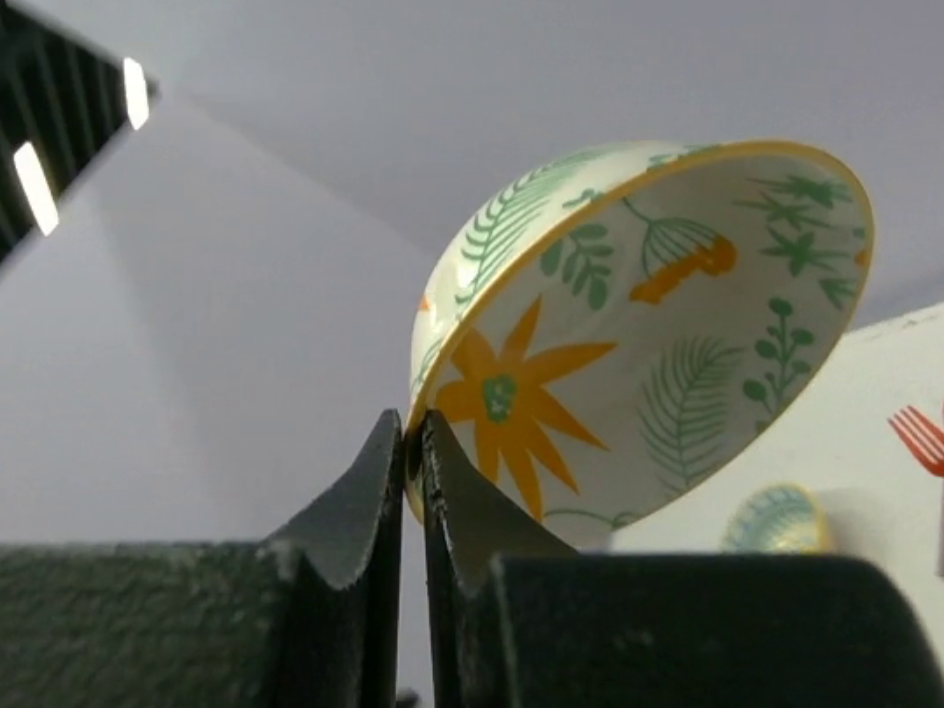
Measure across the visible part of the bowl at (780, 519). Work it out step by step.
Real size ≈ 8.6 cm
Edge pixels: (732, 518), (824, 518)
Apparent size = 824 − 732 = 92 px
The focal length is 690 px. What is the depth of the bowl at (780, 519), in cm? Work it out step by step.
Distance from the camera = focal length × real size / apparent size = 690 × 8.6 / 92 = 64.5 cm
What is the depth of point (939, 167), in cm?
59.8
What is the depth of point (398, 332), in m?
1.039
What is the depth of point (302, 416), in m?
0.963
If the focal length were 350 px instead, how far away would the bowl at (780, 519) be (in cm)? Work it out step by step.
Distance from the camera = focal length × real size / apparent size = 350 × 8.6 / 92 = 32.7 cm
